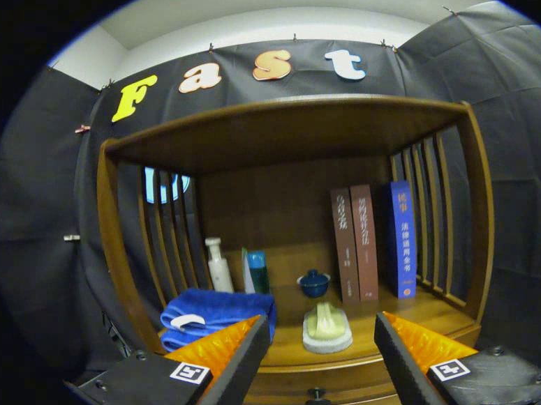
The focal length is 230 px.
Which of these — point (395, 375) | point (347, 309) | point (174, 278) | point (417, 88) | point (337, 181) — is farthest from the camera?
point (417, 88)

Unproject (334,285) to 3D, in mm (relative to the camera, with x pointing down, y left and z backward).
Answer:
(226, -145, -494)

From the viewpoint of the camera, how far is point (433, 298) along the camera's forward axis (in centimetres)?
31.6

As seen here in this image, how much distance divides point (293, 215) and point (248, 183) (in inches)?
5.80

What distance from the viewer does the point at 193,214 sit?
585 millimetres

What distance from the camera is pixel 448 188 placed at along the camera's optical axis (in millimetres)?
301

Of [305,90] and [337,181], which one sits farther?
[305,90]

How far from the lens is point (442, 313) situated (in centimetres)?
25.7

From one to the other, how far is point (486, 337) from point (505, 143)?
2.960 feet

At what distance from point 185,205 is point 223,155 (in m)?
0.214

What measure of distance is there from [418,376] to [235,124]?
0.321 metres

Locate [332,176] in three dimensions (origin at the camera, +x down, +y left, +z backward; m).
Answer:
(-0.079, -0.153, -0.558)

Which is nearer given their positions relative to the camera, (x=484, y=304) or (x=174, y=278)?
(x=484, y=304)

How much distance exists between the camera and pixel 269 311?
1.172 ft

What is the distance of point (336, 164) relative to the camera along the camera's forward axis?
0.557 m

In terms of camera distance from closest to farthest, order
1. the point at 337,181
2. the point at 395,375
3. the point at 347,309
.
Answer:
the point at 395,375 < the point at 347,309 < the point at 337,181

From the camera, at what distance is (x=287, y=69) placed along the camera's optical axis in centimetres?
96.0

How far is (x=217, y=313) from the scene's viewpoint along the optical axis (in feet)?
1.039

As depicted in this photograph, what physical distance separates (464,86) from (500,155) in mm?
393

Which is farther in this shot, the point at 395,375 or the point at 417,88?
the point at 417,88

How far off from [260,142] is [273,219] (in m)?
0.258

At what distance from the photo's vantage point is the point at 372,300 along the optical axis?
1.254 ft

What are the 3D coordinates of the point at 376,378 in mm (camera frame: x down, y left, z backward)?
(276, -129, -196)
